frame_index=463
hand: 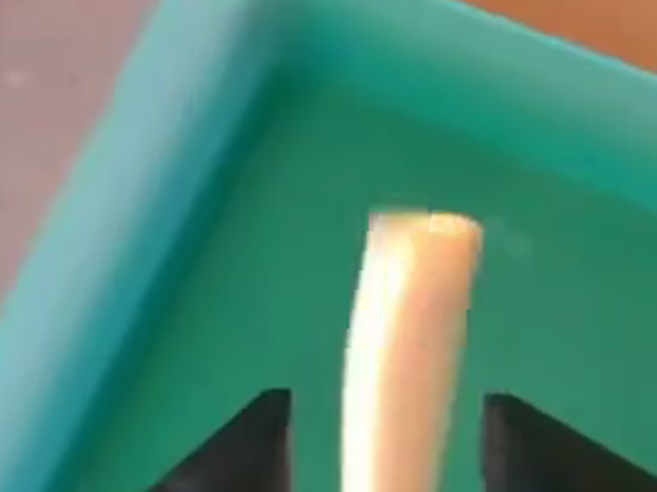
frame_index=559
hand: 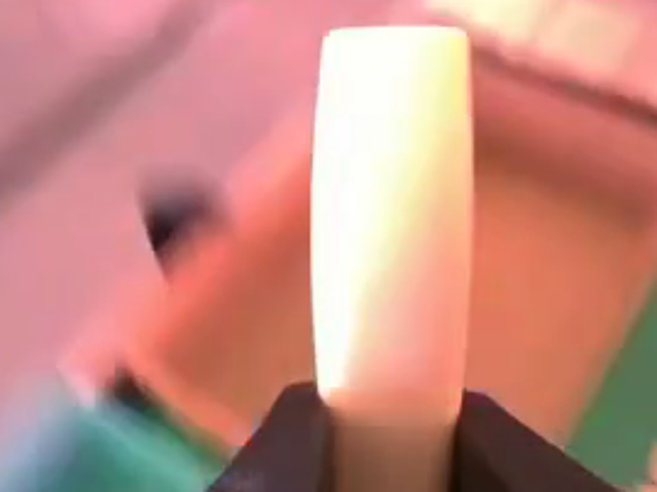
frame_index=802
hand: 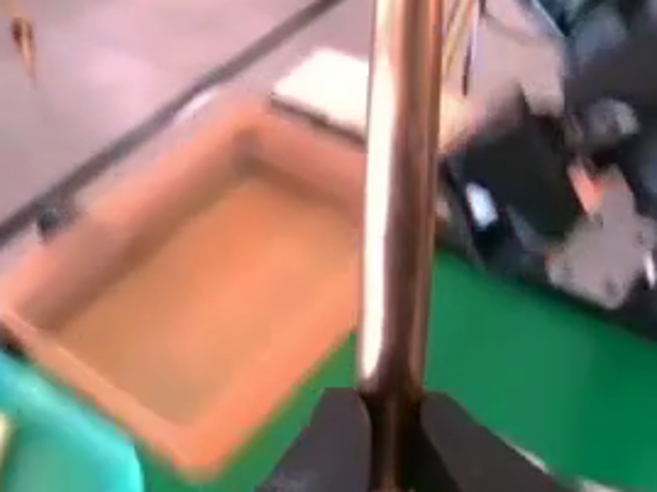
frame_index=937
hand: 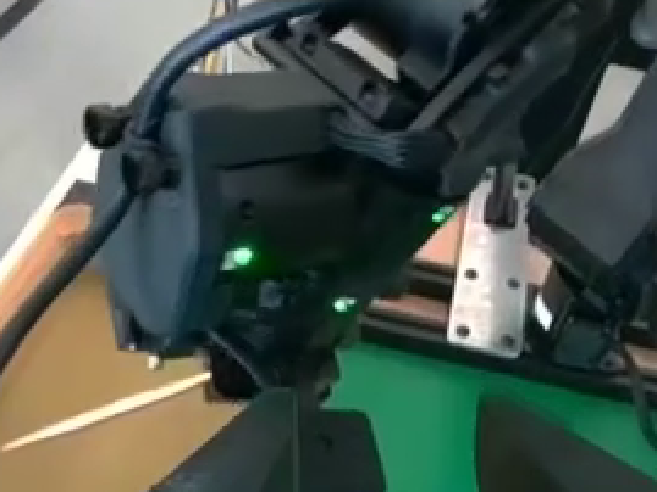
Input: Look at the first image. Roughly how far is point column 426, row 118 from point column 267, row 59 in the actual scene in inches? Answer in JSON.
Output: {"result_in": 2}
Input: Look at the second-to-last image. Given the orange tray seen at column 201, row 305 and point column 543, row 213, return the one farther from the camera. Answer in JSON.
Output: {"result": "orange tray seen at column 201, row 305"}
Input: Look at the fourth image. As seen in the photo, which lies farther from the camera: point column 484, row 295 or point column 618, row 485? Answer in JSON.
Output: {"result": "point column 484, row 295"}
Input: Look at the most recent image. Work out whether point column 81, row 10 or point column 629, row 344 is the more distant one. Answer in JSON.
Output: {"result": "point column 81, row 10"}
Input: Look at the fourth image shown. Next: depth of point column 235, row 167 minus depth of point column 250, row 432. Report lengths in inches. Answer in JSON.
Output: {"result_in": 5}
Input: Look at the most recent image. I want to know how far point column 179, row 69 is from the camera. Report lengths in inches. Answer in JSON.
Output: {"result_in": 8}
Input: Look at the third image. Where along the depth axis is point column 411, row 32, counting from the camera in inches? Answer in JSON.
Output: {"result_in": 4}
